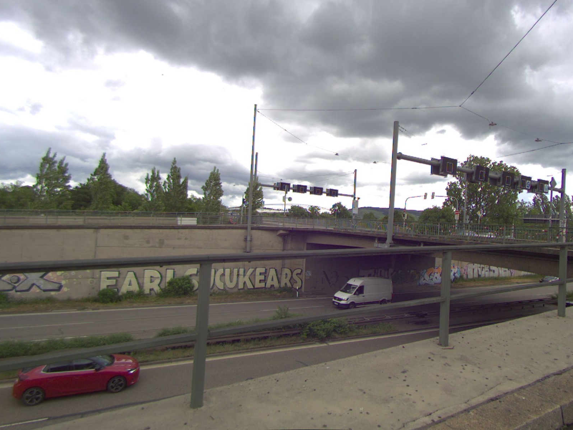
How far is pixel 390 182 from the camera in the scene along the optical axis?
24.6m

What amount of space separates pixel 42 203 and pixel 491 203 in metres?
80.9

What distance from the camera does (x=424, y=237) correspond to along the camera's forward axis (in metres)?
22.1

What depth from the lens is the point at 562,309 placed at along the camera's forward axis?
93.2 feet

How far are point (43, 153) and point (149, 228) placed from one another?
16.0 metres

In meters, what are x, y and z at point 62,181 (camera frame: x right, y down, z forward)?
(-26.34, -3.83, 43.46)

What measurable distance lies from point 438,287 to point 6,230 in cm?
4406

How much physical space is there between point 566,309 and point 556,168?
1592 cm

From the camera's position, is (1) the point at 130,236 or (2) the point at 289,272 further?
(2) the point at 289,272

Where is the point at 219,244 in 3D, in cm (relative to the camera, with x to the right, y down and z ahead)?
(-640, 274, 3449)

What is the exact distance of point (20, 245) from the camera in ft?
91.2

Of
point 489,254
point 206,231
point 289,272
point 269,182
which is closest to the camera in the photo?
point 489,254

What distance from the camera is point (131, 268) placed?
3112cm

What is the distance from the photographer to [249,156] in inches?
1391

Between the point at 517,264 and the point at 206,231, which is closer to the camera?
the point at 517,264

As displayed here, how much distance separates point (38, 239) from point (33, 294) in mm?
4051

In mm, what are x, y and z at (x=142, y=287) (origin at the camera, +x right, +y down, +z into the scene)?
(-12361, 5998, 31324)

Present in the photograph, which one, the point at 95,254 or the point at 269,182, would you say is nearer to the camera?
the point at 95,254

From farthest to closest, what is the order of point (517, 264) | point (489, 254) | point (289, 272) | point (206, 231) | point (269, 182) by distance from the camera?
point (269, 182), point (289, 272), point (206, 231), point (489, 254), point (517, 264)

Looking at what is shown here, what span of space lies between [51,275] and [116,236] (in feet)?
17.2

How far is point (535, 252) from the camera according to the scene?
56.8 feet

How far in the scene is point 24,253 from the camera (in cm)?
2793

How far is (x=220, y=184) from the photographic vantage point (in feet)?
153
